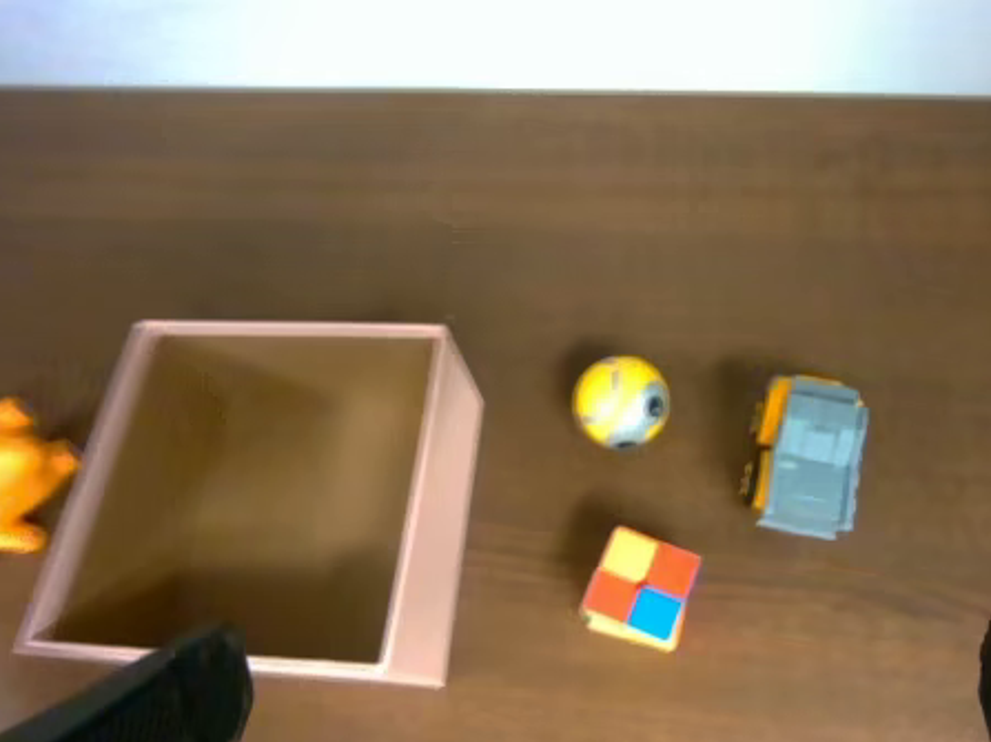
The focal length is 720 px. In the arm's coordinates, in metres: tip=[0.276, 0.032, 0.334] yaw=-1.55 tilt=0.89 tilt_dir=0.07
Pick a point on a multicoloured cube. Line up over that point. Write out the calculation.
Multicoloured cube: at (641, 579)
Where the gripper would land: (633, 728)
Error right in the picture ~ 0.006 m
Error up in the picture ~ 0.072 m
Picture right, in the arm's axes = (cos(yaw), sin(yaw)) = (cos(-1.55), sin(-1.55)) = (0.021, -1.000)
Picture up, in the arm's axes = (-sin(yaw), cos(yaw)) = (1.000, 0.021)
Move = error right * picture right + error up * picture up = 0.006 * (0.021, -1.000) + 0.072 * (1.000, 0.021) = (0.072, -0.004) m
Target = tip + move = (0.276, 0.032) + (0.072, -0.004) = (0.348, 0.028) m
Distance to move = sqrt(0.072**2 + (-0.004)**2) = 0.072 m
Already lined up (within 0.02 m)? 0.072 >= 0.02, so no
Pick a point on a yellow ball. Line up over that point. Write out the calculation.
Yellow ball: at (624, 395)
Where the gripper would land: (633, 728)
Error right in the picture ~ -0.001 m
Error up in the picture ~ 0.180 m
Picture right, in the arm's axes = (cos(yaw), sin(yaw)) = (cos(-1.55), sin(-1.55)) = (0.021, -1.000)
Picture up, in the arm's axes = (-sin(yaw), cos(yaw)) = (1.000, 0.021)
Move = error right * picture right + error up * picture up = -0.001 * (0.021, -1.000) + 0.180 * (1.000, 0.021) = (0.180, 0.005) m
Target = tip + move = (0.276, 0.032) + (0.180, 0.005) = (0.456, 0.037) m
Distance to move = sqrt(0.180**2 + 0.005**2) = 0.180 m
Already lined up (within 0.02 m)? 0.180 >= 0.02, so no
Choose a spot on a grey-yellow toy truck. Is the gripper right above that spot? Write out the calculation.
Grey-yellow toy truck: at (810, 419)
Where the gripper would land: (633, 728)
Error right in the picture ~ 0.101 m
Error up in the picture ~ 0.153 m
Picture right, in the arm's axes = (cos(yaw), sin(yaw)) = (cos(-1.55), sin(-1.55)) = (0.021, -1.000)
Picture up, in the arm's axes = (-sin(yaw), cos(yaw)) = (1.000, 0.021)
Move = error right * picture right + error up * picture up = 0.101 * (0.021, -1.000) + 0.153 * (1.000, 0.021) = (0.155, -0.098) m
Target = tip + move = (0.276, 0.032) + (0.155, -0.098) = (0.431, -0.066) m
Distance to move = sqrt(0.155**2 + (-0.098)**2) = 0.183 m
Lined up (within 0.02 m)? 0.183 >= 0.02, so no
